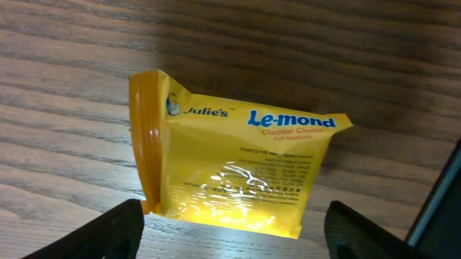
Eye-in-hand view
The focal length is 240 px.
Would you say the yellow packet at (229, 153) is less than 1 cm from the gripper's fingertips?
nope
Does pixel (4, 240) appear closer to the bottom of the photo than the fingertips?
yep
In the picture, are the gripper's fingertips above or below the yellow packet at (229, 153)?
below
